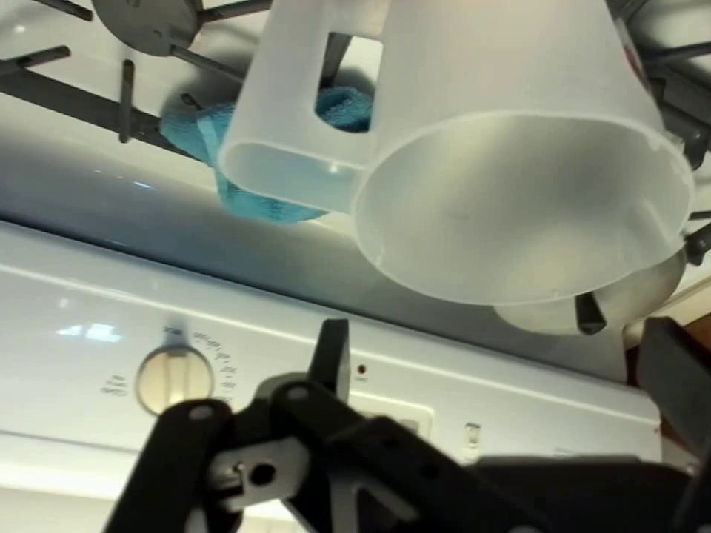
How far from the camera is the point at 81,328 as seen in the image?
1.304 ft

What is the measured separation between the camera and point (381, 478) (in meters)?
0.083

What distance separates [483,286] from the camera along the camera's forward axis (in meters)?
0.275

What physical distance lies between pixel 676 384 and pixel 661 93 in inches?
12.21

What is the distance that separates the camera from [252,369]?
1.389 feet

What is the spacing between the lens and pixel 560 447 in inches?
19.81

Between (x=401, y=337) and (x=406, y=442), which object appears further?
(x=401, y=337)

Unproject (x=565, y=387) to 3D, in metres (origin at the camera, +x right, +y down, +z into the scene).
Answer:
(0.208, 0.120, 0.522)

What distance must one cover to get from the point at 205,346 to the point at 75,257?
0.112 meters

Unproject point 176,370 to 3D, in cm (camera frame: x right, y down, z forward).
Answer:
(-12.7, 7.5, 40.0)

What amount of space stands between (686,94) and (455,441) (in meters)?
0.326

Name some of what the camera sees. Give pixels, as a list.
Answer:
- blue cloth [266,200]

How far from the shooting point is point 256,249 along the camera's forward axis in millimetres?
496

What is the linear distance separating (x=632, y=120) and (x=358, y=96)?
0.216m

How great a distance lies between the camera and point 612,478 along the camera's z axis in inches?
3.48

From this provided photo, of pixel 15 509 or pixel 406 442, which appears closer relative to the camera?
pixel 406 442

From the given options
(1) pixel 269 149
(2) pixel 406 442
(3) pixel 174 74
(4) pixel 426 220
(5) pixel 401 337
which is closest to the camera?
(2) pixel 406 442

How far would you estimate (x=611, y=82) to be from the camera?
194 mm
